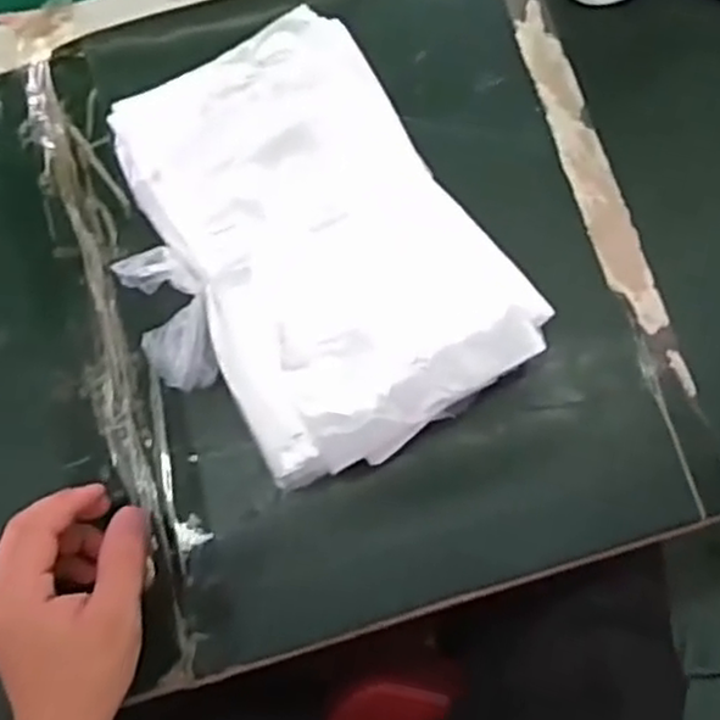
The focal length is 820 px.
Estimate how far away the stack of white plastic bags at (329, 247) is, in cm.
47.0
